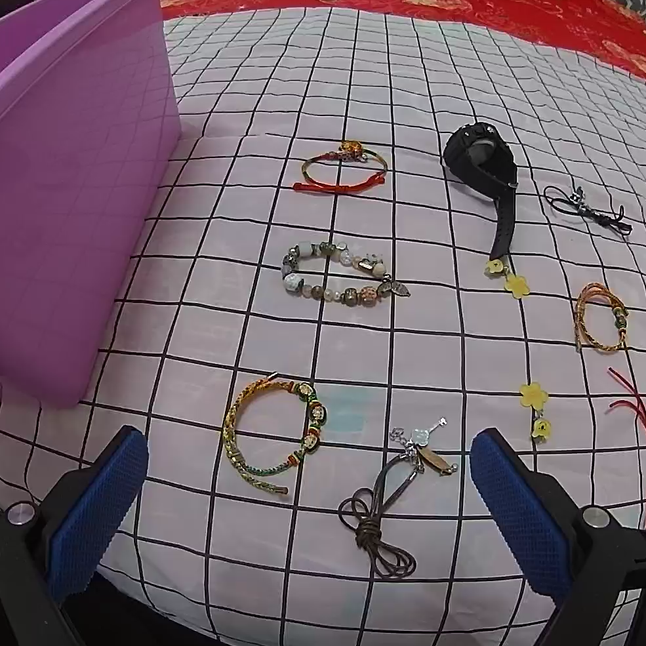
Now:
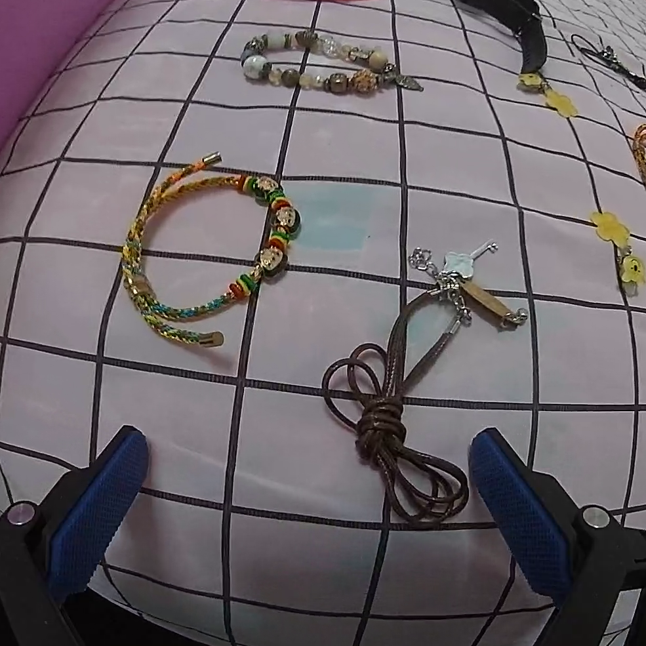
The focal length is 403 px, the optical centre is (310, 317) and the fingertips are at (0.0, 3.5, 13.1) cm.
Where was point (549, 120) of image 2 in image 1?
[504, 305]
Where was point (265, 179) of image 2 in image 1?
[305, 384]
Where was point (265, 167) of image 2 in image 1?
[304, 372]
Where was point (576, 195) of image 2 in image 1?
[512, 373]
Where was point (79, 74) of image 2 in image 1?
[157, 266]
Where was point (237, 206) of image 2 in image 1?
[288, 401]
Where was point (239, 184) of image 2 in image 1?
[289, 387]
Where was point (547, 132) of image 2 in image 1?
[499, 320]
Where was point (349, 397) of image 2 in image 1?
[352, 515]
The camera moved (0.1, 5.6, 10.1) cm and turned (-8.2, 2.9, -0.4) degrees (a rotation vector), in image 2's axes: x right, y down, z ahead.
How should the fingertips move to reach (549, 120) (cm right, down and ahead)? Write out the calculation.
In image 1: (504, 305)
Lens distortion: too large to triangulate
Depth: about 16.2 cm
Right of the camera: about 12.3 cm
Down from the camera: about -10.1 cm
From the fingertips = (right, down, depth) - fingertips = (12.3, -10.1, 16.2) - (0.0, 3.5, 13.1) = (12.3, -13.6, 3.1) cm
Is that point where the fingertips would close? no
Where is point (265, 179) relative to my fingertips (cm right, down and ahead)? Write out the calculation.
In image 1: (305, 384)
Lens distortion: small
With the camera's turn undone = (305, 384) rotated by (8.2, -2.9, 0.4) degrees = (284, 326)
Parallax in y = 326 - 179 = 147 px
Pixels from centre = 326 - 317 = 9 px
Depth = (focal length * move down - pixels from centre * move ahead) / parallax = (403 * 5.6 - 9 * 10.1) / 147 = (2256.8 - 90.9) / 147 = 2165.9 / 147 = 14.7 cm
Right of the camera: about -1.7 cm
Down from the camera: about -5.3 cm
From the fingertips = (right, down, depth) - fingertips = (-1.7, -5.3, 14.7) - (0.0, 3.5, 13.1) = (-1.7, -8.8, 1.6) cm
Is that point where the fingertips would close? no
